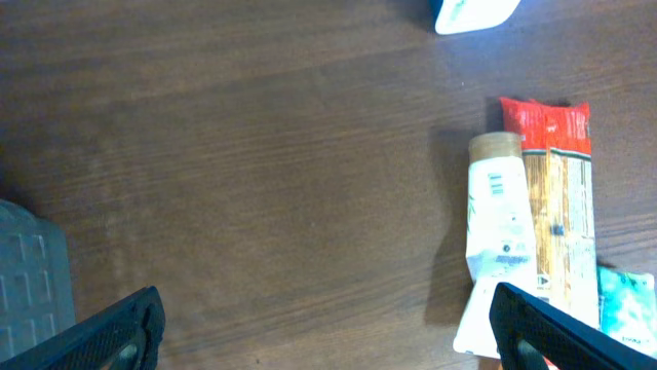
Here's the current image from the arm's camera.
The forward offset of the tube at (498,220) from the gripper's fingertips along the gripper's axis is one hundred ninety-nine millimetres.
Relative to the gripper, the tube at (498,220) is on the right.
